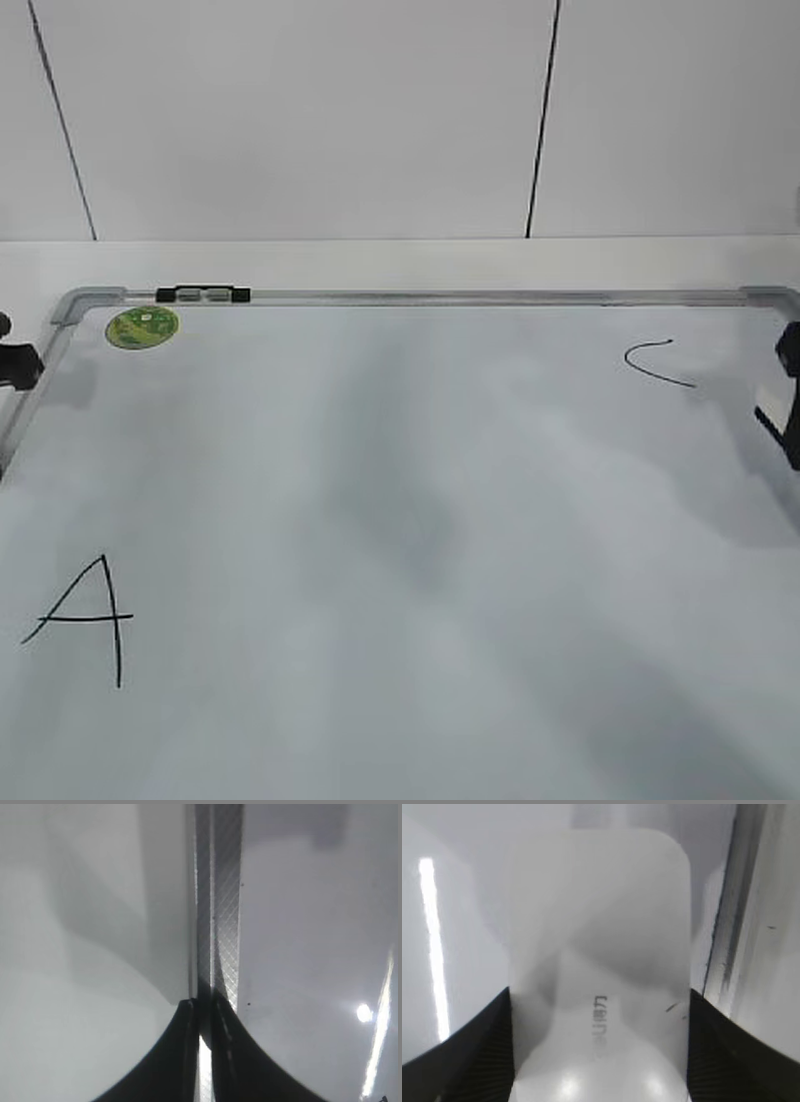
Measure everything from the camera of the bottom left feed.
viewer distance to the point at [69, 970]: 13.3 centimeters.
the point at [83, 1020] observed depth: 14.3 centimeters.
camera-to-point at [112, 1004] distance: 14.2 centimeters.
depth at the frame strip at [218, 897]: 12.2 centimeters.
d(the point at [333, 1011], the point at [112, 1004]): 11.2 centimeters.
